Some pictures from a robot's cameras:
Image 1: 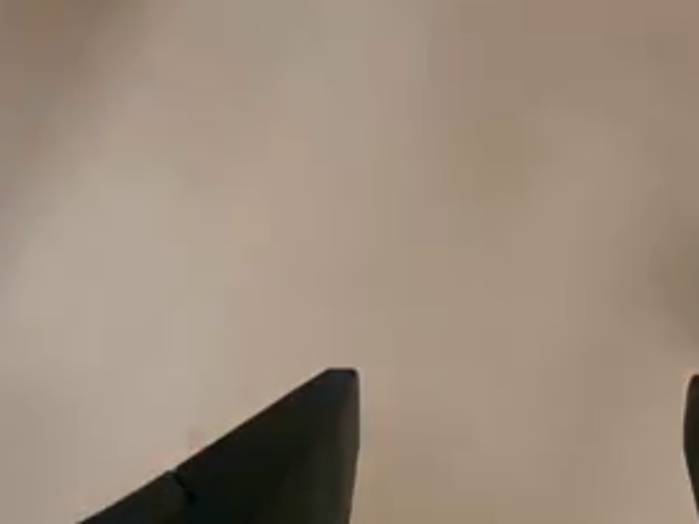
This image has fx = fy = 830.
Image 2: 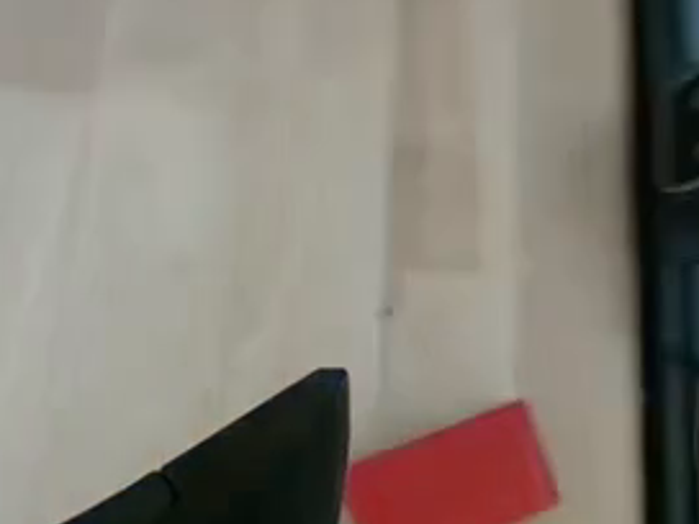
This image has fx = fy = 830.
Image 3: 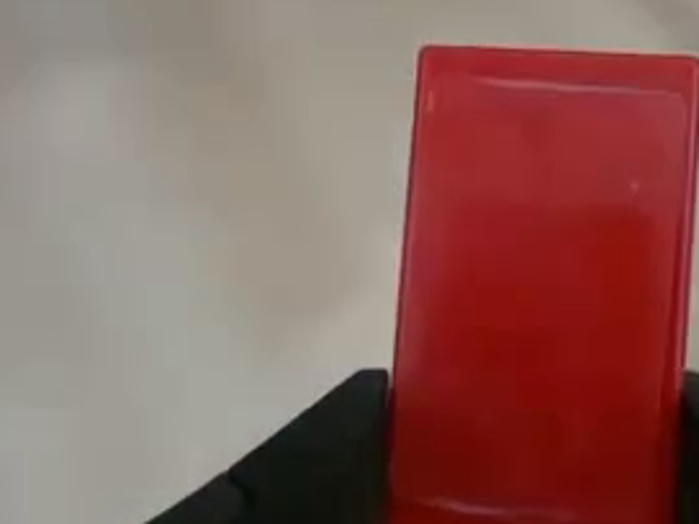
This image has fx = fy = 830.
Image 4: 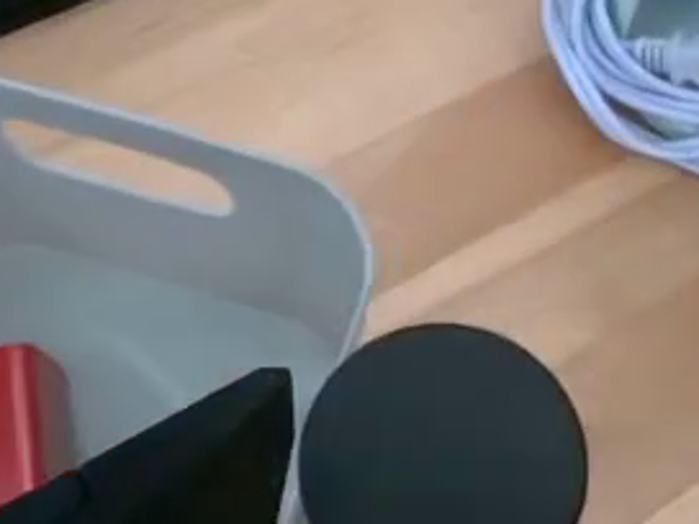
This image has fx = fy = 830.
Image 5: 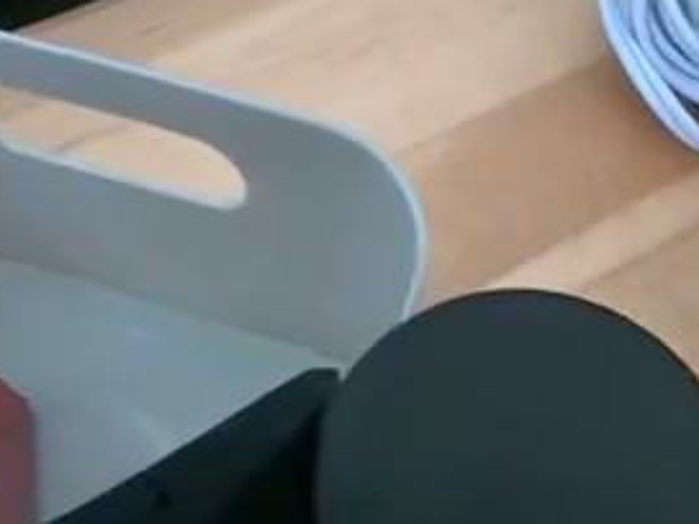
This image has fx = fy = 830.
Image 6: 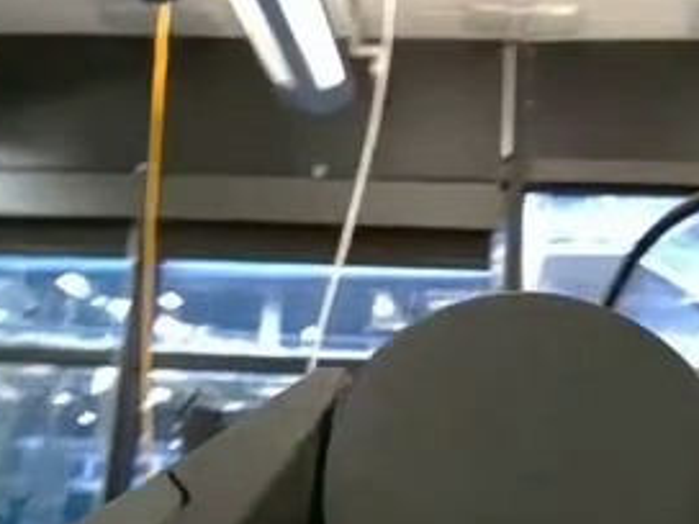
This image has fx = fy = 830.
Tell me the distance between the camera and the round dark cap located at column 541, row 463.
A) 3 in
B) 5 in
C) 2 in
A
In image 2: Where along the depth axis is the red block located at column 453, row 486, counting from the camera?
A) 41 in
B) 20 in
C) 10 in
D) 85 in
C
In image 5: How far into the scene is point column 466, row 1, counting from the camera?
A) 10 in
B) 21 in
A
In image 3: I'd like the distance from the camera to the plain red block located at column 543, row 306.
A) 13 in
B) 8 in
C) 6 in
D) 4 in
D
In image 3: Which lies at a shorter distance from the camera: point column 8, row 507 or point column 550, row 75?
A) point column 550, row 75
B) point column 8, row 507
A
